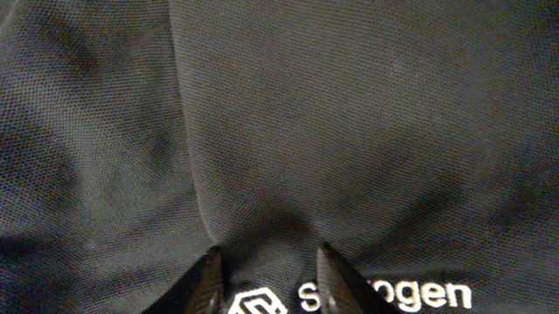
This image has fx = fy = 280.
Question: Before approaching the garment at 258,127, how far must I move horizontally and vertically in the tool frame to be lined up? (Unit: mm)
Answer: Left 5 millimeters; up 43 millimeters.

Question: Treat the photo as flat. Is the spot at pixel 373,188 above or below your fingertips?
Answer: Above.

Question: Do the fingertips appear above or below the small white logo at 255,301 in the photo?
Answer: Above.

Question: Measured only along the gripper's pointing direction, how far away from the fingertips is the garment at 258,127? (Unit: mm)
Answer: About 11 millimeters.

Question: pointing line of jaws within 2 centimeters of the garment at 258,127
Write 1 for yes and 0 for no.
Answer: 0

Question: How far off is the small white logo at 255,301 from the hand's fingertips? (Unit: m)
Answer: About 0.015 meters.

